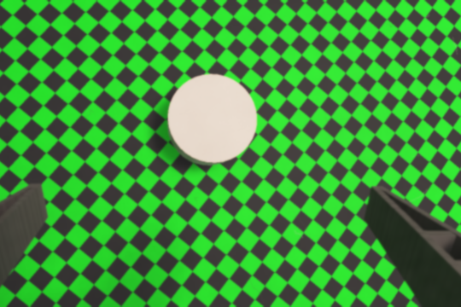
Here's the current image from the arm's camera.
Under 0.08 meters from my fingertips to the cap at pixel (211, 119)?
nope
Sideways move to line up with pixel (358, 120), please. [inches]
4.0 inches to the right
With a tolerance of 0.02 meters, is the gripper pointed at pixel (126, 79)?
nope
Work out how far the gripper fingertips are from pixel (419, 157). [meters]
0.204 meters
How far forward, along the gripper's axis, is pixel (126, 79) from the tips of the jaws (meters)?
0.137 meters
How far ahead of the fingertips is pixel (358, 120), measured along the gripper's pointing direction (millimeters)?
142 millimeters
